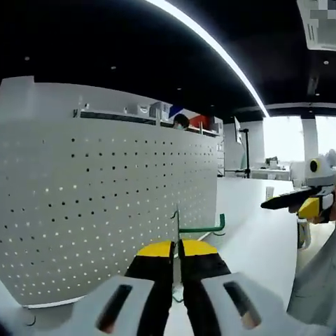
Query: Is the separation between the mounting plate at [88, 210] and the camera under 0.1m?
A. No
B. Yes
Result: A
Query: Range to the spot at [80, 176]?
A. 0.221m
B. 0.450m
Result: A
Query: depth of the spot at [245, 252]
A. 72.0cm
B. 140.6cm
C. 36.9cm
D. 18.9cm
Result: C
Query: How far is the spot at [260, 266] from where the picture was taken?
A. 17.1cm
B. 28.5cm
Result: B
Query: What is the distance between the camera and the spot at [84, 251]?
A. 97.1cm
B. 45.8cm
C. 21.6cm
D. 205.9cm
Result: C
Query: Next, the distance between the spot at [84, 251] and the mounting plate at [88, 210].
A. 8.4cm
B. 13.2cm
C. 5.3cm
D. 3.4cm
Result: A
